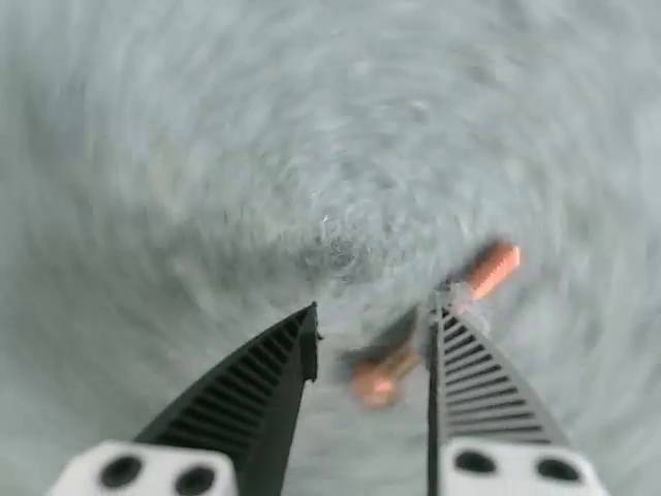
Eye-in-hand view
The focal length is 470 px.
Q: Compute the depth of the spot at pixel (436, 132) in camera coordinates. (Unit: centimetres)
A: About 15.5 cm.
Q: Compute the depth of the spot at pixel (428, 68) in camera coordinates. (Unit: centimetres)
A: About 15.1 cm.
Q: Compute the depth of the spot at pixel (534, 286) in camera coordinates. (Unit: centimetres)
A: About 16.1 cm.
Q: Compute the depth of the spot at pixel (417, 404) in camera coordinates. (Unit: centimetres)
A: About 17.8 cm.
